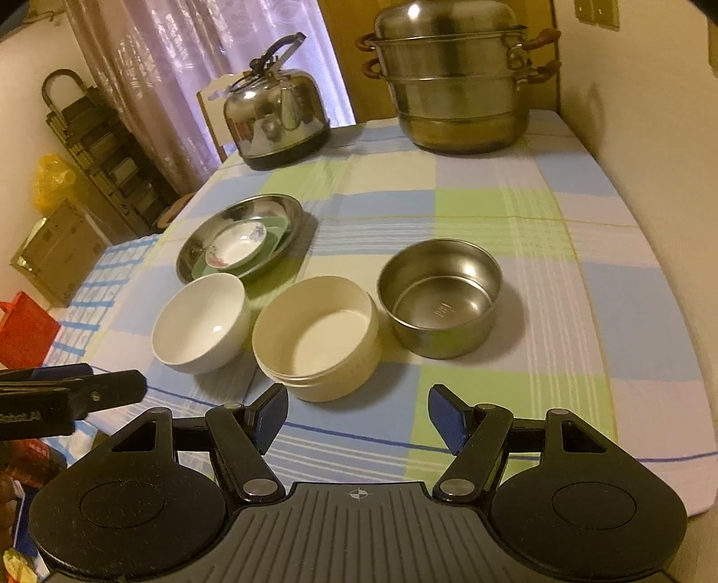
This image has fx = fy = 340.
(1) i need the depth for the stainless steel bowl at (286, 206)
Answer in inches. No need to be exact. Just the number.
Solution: 20
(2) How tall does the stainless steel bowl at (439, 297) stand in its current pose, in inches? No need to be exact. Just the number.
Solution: 2
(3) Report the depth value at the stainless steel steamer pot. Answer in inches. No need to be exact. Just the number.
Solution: 16
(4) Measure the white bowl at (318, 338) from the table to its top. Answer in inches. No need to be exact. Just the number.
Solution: 2
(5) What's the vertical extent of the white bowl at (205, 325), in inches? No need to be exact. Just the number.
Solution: 2
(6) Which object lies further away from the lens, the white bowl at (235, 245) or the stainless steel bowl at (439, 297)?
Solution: white bowl
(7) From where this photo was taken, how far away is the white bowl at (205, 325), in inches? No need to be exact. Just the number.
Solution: 15
